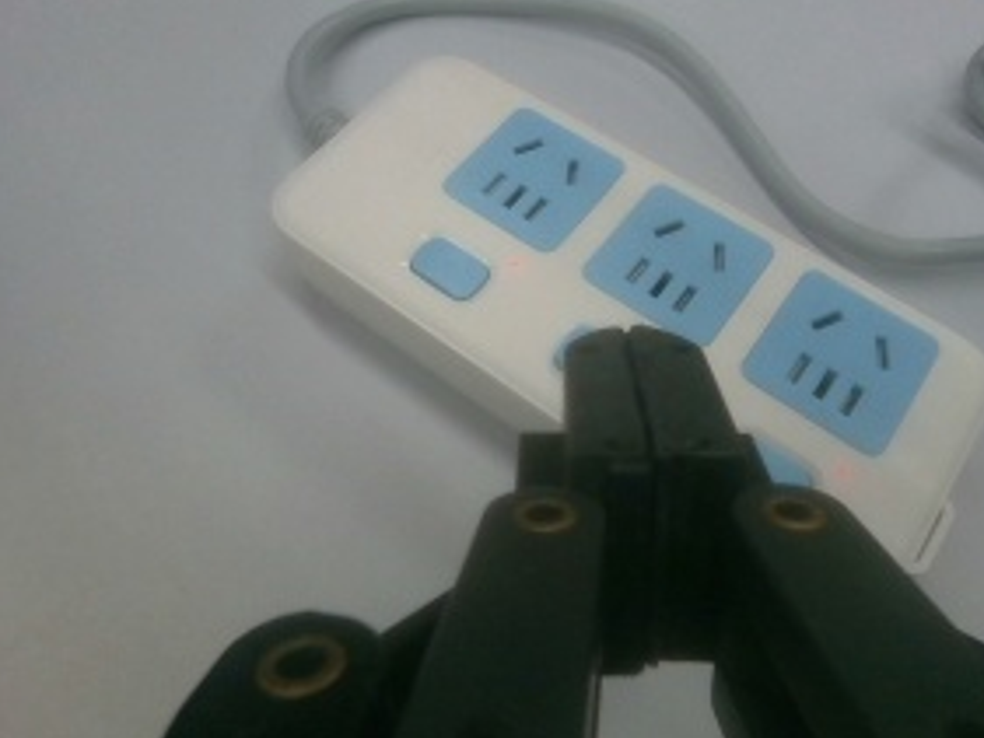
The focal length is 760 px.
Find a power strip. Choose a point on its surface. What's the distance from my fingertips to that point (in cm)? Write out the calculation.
Where the fingertips would meet: pixel (619, 383), depth ≈ 11.2 cm
Power strip: pixel (492, 229), depth ≈ 18.3 cm
Forward = object depth - fingertip depth = 18.3 - 11.2 = 7.1 cm
Right of the fingertips ≈ -2.5 cm
Down from the fingertips ≈ -3.3 cm
Total distance = √(forward² + right² + down²) = √(7.1² + (-2.5)² + (-3.3)²) = 8.2 cm
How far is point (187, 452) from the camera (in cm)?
18.7
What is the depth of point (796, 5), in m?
0.260
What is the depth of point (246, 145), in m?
0.230
